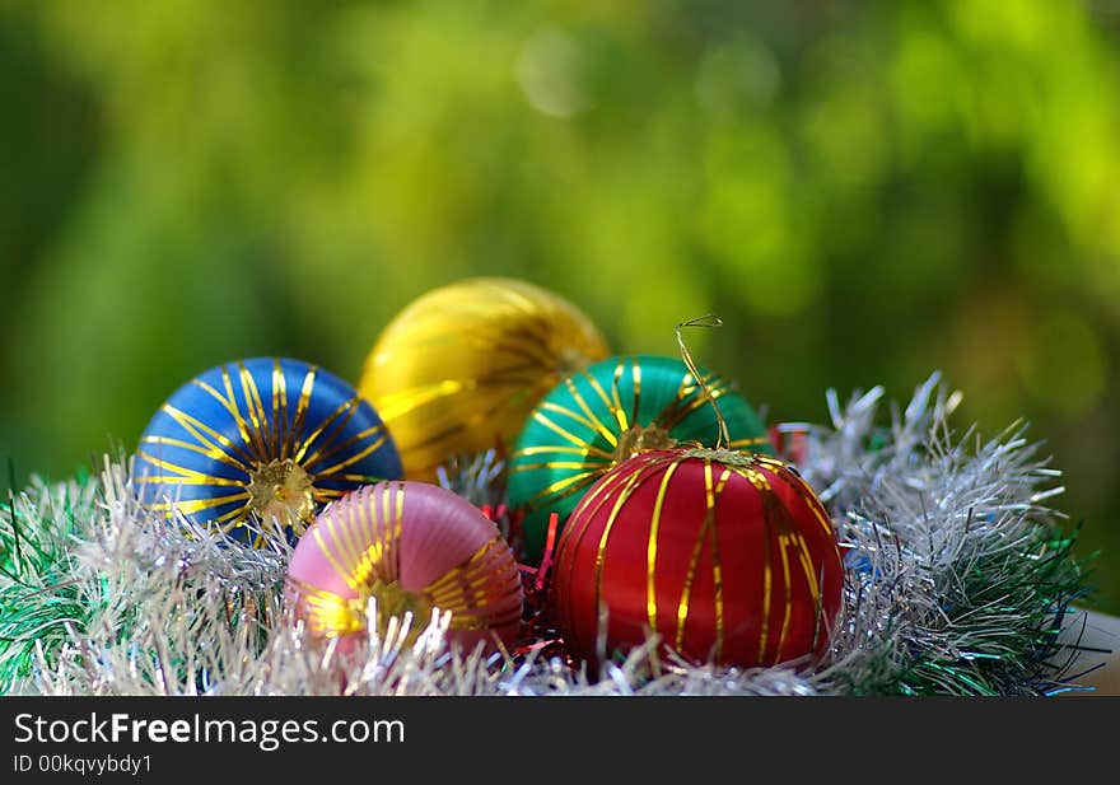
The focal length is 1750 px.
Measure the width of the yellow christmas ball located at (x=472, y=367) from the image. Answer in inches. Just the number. 2.3
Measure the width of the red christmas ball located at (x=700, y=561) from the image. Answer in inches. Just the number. 2.2
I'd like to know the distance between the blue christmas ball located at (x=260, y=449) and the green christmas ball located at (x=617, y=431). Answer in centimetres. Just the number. 8.2
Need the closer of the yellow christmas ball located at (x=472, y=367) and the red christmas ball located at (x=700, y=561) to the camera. red christmas ball
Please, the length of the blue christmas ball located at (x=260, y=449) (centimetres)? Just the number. 5.7
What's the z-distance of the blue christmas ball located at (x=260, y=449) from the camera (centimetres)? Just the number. 39.0
